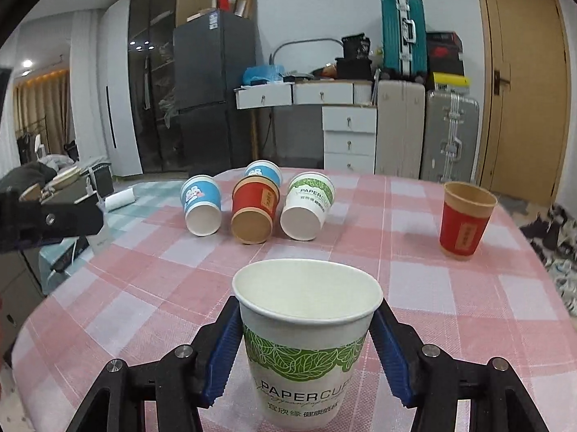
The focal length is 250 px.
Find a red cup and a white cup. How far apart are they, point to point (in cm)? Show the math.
Red cup: pixel (257, 195), depth ≈ 32.7 cm
White cup: pixel (311, 192), depth ≈ 32.8 cm
Difference across the image ≈ 7.2 cm
Depth difference = 32.8 − 32.7 = 0.1 cm
Straight-line distance = √(difference across the image² + depth difference²) = √(7.2² + 0.1²) = 7.2 cm
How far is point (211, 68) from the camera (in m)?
1.457
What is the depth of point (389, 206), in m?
0.422
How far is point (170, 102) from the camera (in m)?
1.824
